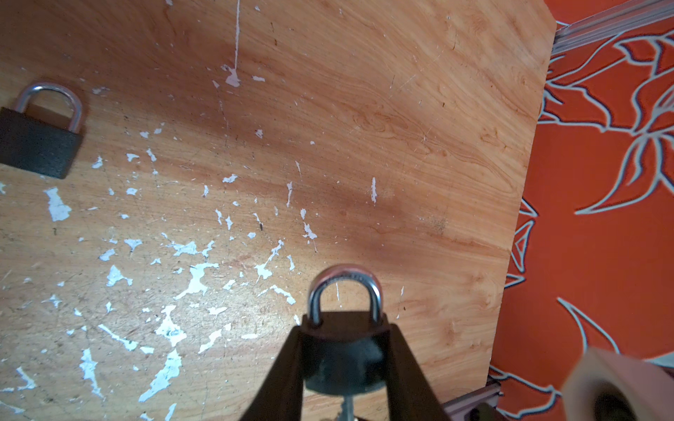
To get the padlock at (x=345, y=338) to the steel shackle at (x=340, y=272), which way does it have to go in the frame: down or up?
up
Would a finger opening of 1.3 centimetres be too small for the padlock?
yes
